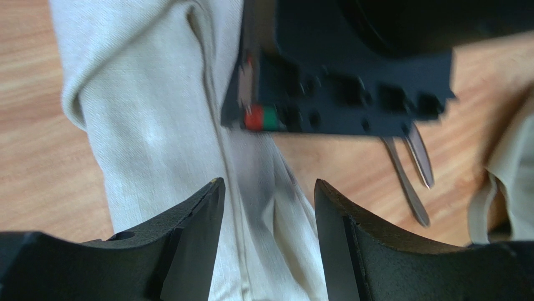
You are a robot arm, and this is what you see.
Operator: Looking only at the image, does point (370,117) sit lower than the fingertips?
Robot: No.
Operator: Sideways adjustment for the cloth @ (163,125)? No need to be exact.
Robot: 0.07 metres to the left.
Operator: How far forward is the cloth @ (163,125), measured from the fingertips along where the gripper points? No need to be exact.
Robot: 0.05 metres.
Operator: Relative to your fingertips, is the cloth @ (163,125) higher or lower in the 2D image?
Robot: Higher.
